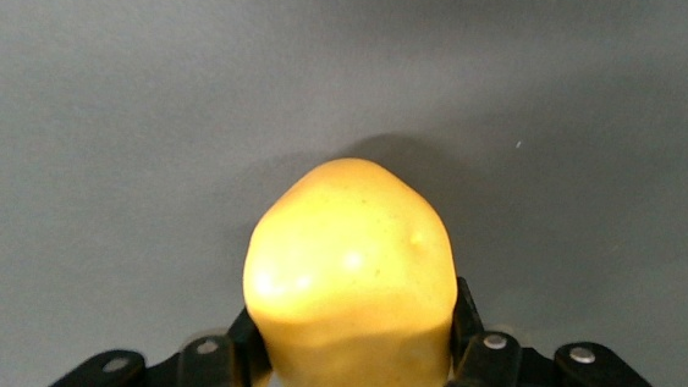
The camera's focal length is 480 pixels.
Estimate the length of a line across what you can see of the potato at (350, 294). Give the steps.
Physical size ≈ 5.7 cm
Opposite edges: (245, 294), (456, 294)
Apparent size = 456 - 245 = 211 px
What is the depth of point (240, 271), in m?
0.178
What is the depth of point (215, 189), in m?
0.163
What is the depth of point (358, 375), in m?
0.122
